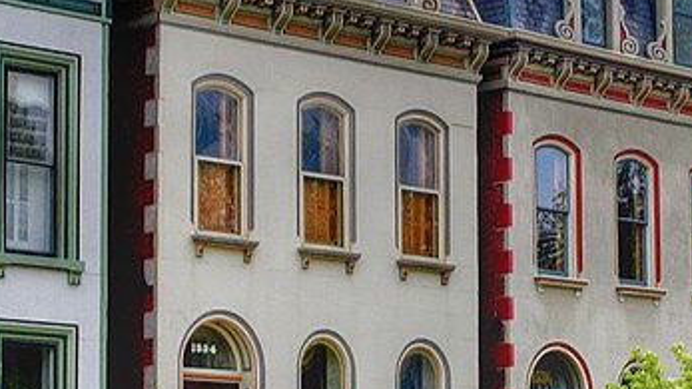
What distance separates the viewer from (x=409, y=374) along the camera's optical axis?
124 feet

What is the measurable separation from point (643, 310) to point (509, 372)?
11.9 feet

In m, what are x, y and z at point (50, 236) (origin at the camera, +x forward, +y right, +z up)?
(32.75, -3.98, -0.57)

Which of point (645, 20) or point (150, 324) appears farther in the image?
point (645, 20)

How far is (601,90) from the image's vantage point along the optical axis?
4052 cm

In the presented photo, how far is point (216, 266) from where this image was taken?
113 ft

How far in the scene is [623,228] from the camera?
41092 mm

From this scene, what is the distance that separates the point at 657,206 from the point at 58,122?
12.5 metres

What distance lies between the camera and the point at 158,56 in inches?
1340

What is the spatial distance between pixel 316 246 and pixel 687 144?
356 inches

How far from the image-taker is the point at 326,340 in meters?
36.1

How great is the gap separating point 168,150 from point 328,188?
3368 mm

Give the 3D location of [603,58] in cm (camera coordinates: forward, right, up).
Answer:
(4013, 431, 228)

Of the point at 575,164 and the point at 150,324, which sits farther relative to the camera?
the point at 575,164

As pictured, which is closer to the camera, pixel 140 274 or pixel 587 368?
pixel 140 274

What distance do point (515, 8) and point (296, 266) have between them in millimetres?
6638

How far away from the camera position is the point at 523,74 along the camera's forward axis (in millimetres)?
39303

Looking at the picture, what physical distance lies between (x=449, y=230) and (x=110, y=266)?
6130mm

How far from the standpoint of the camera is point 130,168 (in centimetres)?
3425

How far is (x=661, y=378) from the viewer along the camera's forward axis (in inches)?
1387

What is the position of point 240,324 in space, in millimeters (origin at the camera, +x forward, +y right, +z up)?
(34755, -1523, -1871)
